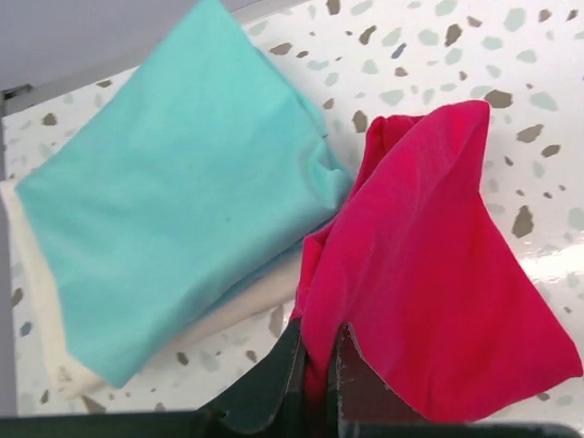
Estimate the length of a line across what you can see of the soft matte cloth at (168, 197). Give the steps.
Actual size: about 23.9 cm
Endpoints: (58, 298), (291, 86)
Apparent size = sqrt((291 - 58)^2 + (298 - 86)^2) = 315 px
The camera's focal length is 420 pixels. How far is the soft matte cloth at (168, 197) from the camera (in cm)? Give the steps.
Distance = focal length * actual size / apparent size = 420 * 23.9 / 315 = 31.9 cm
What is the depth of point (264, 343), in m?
0.346
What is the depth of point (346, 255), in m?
0.134
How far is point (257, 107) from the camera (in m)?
0.309
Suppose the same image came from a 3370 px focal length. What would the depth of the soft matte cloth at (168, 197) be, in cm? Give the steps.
Distance = focal length * actual size / apparent size = 3370 * 23.9 / 315 = 255.7 cm
